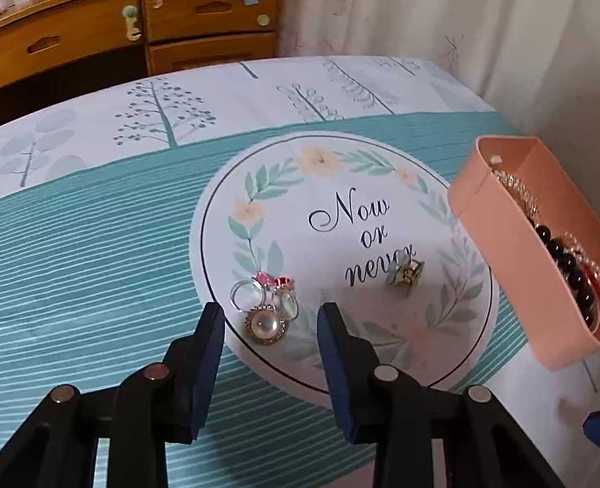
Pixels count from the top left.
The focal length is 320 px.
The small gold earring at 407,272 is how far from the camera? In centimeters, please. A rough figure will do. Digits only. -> 18
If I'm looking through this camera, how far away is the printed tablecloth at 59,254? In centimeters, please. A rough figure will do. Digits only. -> 15
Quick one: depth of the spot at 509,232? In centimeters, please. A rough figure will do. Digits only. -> 18
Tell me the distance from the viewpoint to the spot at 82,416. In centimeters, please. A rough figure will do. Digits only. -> 6
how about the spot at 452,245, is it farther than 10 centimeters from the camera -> Yes.
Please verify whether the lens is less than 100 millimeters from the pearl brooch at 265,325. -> No.
